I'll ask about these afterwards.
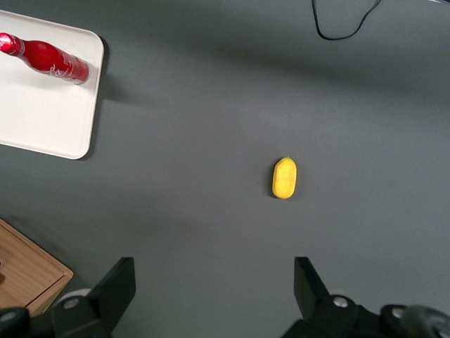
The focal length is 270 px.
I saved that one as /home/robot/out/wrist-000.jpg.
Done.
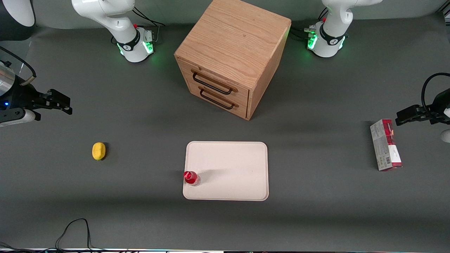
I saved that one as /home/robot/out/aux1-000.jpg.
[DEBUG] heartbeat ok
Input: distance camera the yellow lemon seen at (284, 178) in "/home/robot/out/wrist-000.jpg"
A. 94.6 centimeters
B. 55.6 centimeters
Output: B.
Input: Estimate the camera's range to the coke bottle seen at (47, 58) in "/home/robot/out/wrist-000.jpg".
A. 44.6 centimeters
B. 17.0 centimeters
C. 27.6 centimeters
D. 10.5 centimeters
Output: A.
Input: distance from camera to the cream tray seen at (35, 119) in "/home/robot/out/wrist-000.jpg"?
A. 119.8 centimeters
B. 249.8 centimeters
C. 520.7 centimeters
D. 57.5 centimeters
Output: D.
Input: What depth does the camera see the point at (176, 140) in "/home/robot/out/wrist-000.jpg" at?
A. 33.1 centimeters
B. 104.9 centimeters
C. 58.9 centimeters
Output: C.
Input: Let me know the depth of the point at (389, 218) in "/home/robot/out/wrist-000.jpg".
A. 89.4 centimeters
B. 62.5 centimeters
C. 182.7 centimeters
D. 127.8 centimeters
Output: B.
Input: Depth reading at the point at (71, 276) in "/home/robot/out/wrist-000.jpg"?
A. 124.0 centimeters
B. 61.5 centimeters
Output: B.
